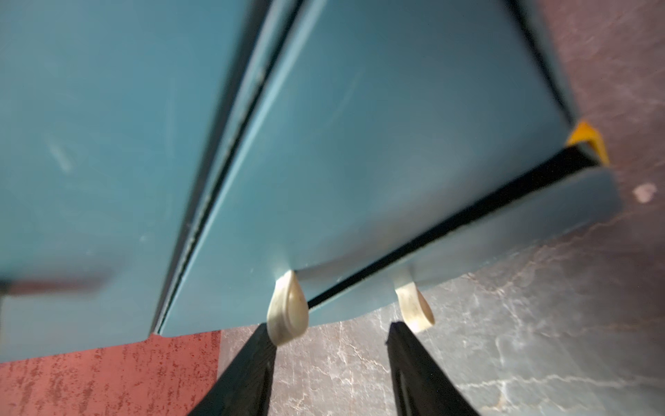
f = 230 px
The spot at pixel (x=363, y=400) sits deeper in the scene than the spot at pixel (x=549, y=102), by 149 millimeters.
Taking depth into account, the spot at pixel (x=185, y=322) and the spot at pixel (x=166, y=367) are 592 millimeters apart.
Comparing the spot at pixel (x=185, y=322) and the spot at pixel (x=142, y=398), the smaller distance from the camera belongs to the spot at pixel (x=185, y=322).
The range from the camera to the spot at pixel (x=64, y=223) is 47 millimeters.
The distance separating the spot at pixel (x=363, y=400) and the spot at pixel (x=142, y=398) is roughly 573 millimeters.
The camera depth at the spot at pixel (x=54, y=126) is 34 millimeters.
The distance from the camera to the spot at pixel (x=166, y=367) comes out to 532 millimeters.
